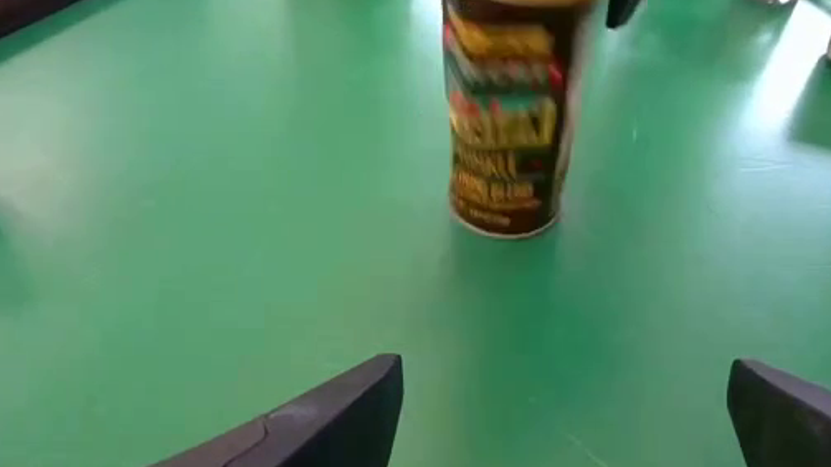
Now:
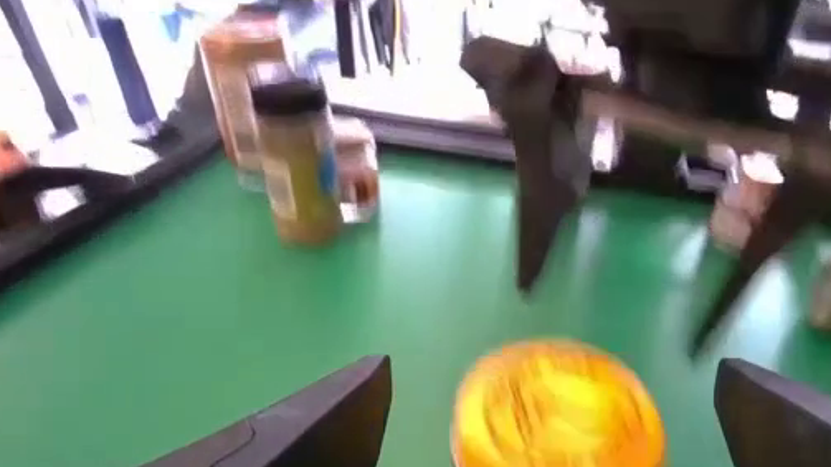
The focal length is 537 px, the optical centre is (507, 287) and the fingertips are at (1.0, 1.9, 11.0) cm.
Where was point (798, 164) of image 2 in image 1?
out of view
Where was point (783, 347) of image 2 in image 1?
[804, 93]
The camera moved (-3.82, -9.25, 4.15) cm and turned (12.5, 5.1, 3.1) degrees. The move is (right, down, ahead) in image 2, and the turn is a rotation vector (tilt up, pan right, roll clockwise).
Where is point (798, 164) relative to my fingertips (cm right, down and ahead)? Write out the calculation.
Match in image 1: out of view, so can't triangulate
Depth by eye ≈ 17.4 cm
Right of the camera = (x − centre x) × depth ÷ focal length = (798 − 507) × 17.4 ÷ 537 = 9.4 cm
Down from the camera = (y − centre y) × depth ÷ focal length = (164 − 287) × 17.4 ÷ 537 = -4.0 cm
From the fingertips = (right, down, depth) − fingertips = (9.4, -4.0, 17.4) − (1.0, 1.9, 11.0) = (8.4, -5.9, 6.4) cm
Between the fingers? no
